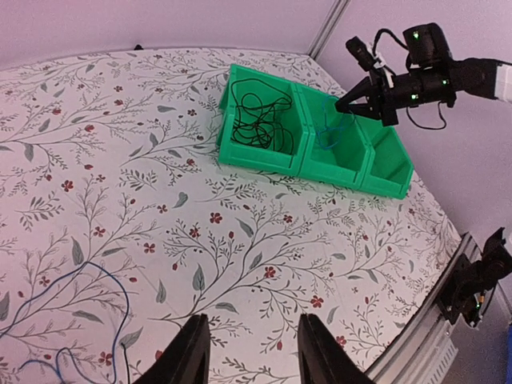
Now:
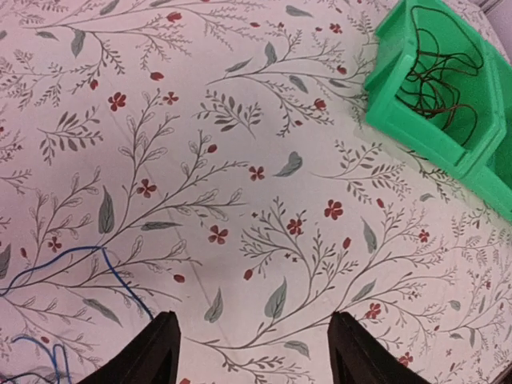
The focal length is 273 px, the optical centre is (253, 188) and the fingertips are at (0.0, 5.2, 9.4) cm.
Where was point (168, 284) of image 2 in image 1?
[127, 285]
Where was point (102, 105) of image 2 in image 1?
[58, 189]
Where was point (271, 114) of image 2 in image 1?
[162, 174]
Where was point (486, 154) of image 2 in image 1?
[307, 152]
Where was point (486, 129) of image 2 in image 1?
[300, 137]
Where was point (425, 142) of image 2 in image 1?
[262, 160]
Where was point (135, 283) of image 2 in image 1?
[106, 290]
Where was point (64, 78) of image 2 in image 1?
[26, 176]
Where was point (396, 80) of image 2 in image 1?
[228, 131]
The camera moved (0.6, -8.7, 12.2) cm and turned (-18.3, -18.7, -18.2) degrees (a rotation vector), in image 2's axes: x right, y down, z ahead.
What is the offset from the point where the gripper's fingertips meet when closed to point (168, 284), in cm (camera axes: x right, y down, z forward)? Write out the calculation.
In image 1: (127, 285)
Lens distortion: noticeable, but triangulation still works here
Corrected for the turn = (127, 285) rotated by (18.3, 18.7, 18.2) degrees = (218, 165)
Disparity in y = 165 - 284 = -119 px
Pixels from centre = 165 - 188 = -23 px
Depth = (focal length * move down - pixels from centre * move ahead) / disparity = (273 * (-8.7) - (-23) * 12.2) / (-119) = (-2375.1 - (-280.6)) / (-119) = -2094.5 / (-119) = 17.6 cm
Right of the camera: about -5.9 cm
Down from the camera: about 6.7 cm
From the fingertips = (right, down, depth) - fingertips = (-5.9, 6.7, 17.6) - (0.0, 5.2, 9.4) = (-5.9, 1.5, 8.2) cm
Between the fingers? no
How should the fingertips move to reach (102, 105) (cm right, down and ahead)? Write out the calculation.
In image 1: (58, 189)
Lens distortion: too large to triangulate
Depth: about 19.5 cm
Right of the camera: about -12.5 cm
Down from the camera: about -6.9 cm
From the fingertips = (right, down, depth) - fingertips = (-12.5, -6.9, 19.5) - (0.0, 5.2, 9.4) = (-12.5, -12.1, 10.1) cm
Between the fingers? no
